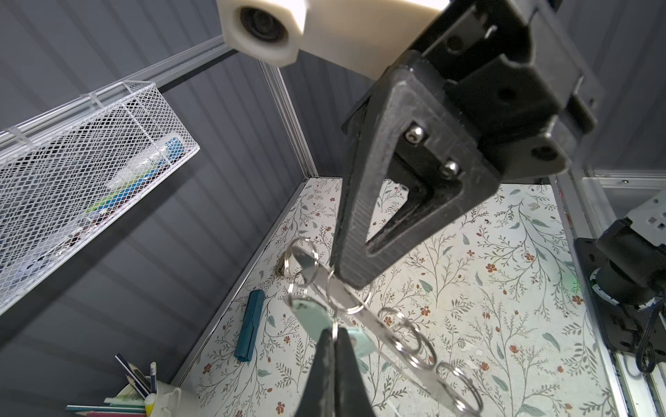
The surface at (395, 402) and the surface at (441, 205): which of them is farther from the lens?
The surface at (395, 402).
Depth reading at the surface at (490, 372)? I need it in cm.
~38 centimetres.
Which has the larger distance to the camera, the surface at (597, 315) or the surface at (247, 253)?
The surface at (247, 253).
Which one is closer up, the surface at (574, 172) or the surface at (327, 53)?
The surface at (327, 53).
